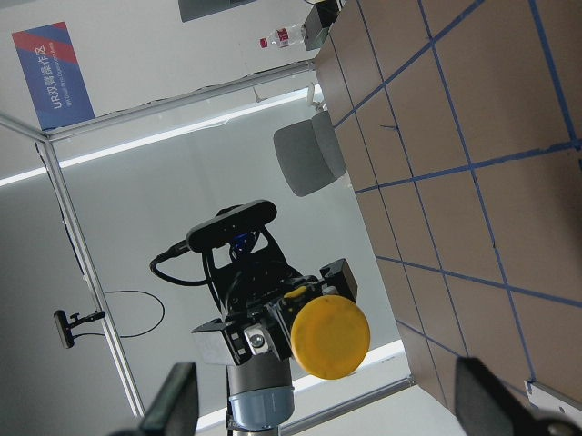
**the depth at the surface at (283, 155)? I need it in centimeters. Leave out the unit.**
222

**Does the surface at (205, 99) fall at a range of less than 60 centimetres from the camera? True or false?**
False.

**How far back from the lens is the surface at (421, 153)? I need it in centimeters. Leave out the unit.**
94

**nearer the camera? the surface at (251, 391) or the surface at (427, 226)**
surface at (251, 391)

**Compare the depth of the surface at (326, 378) and the surface at (438, 192); which is closer to the camera?**
surface at (326, 378)

